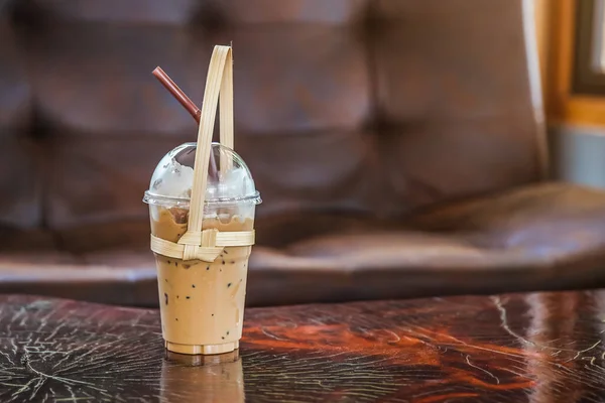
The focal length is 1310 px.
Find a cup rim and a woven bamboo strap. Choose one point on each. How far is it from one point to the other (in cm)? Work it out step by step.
Cup rim: pixel (211, 202), depth ≈ 107.4 cm
Woven bamboo strap: pixel (204, 149), depth ≈ 104.8 cm
Gap across the image ≈ 4.2 cm
Depth gap = 107.4 − 104.8 = 2.6 cm
Distance = √(gap across the image² + depth gap²) = √(4.2² + 2.6²) = 4.9 cm
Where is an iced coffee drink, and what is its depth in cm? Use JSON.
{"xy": [196, 280], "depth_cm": 109.7}
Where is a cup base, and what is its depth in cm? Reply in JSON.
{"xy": [202, 348], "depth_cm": 111.7}
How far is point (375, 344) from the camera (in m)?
1.160
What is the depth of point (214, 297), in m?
1.106
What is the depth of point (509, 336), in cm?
118.6
